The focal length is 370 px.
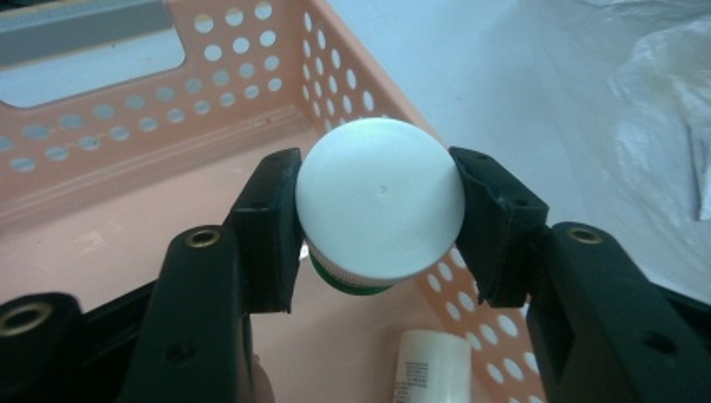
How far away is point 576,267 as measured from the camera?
0.210ft

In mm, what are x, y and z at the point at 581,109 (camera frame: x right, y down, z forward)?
(161, -66, 259)

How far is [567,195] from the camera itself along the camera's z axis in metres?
0.227

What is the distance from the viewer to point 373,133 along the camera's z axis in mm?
83

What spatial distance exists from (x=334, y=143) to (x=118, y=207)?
6.67 inches

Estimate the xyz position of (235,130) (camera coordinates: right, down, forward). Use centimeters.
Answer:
(-7.5, -4.5, 22.5)

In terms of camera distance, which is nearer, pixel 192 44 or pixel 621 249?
pixel 621 249

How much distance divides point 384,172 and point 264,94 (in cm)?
16.5

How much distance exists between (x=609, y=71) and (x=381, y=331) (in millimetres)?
271

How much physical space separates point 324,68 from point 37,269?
17.3cm

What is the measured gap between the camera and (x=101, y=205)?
0.196 metres

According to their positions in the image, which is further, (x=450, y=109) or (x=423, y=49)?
(x=423, y=49)

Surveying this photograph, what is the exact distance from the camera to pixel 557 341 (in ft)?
0.230

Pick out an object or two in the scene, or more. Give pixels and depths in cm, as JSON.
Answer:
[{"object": "bottle", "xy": [431, 371], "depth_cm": 14.3}, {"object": "round white cap", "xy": [381, 197], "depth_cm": 7.8}]

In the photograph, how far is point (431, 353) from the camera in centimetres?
14.6

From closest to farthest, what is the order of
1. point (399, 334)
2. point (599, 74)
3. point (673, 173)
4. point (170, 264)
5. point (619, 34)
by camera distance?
1. point (170, 264)
2. point (399, 334)
3. point (673, 173)
4. point (599, 74)
5. point (619, 34)

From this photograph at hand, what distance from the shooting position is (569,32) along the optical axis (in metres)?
0.300

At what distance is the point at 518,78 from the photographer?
0.270 m
